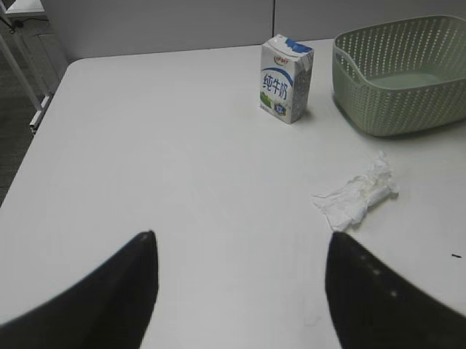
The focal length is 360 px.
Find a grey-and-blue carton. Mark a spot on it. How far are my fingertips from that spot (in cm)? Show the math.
Where the fingertips would meet: at (239, 256), depth ≈ 12.0 cm
Grey-and-blue carton: at (287, 81), depth ≈ 46.6 cm
Forward = object depth − fingertip depth = 46.6 − 12.0 = 34.6 cm
Right of the fingertips ≈ 6.8 cm
Down from the fingertips ≈ -13.8 cm
Straight-line distance = √(forward² + right² + down²) = √(34.6² + 6.8² + (-13.8)²) = 37.9 cm
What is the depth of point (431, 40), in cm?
54.8
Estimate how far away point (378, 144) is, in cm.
47.1
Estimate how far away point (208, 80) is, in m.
0.592
